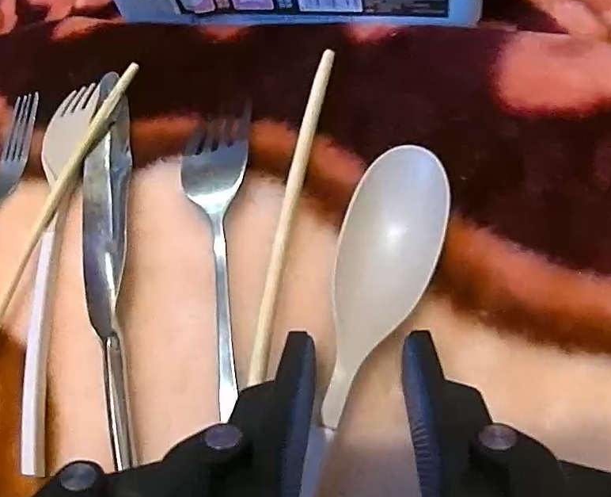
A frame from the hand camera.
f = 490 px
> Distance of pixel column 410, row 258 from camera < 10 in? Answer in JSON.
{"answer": true}
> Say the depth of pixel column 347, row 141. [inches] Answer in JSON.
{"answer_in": 6.1}
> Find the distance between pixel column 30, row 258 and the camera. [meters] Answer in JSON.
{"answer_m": 0.170}
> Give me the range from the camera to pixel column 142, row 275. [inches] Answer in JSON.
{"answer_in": 6.0}
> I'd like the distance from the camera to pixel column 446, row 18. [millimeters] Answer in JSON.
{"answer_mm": 173}
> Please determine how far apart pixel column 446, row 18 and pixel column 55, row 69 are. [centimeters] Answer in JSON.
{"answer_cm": 19.4}
